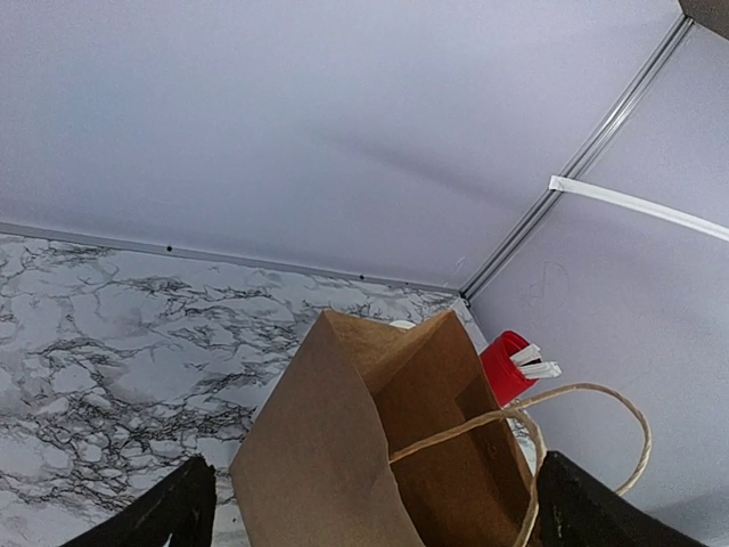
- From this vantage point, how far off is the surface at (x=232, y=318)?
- Around 57.3cm
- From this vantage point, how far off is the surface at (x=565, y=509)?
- Around 7.4cm
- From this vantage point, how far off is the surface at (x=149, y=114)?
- Around 44.6cm
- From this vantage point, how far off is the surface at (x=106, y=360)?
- Around 40.7cm
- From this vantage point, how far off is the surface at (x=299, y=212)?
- Around 67.3cm
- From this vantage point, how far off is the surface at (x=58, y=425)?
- Around 31.6cm
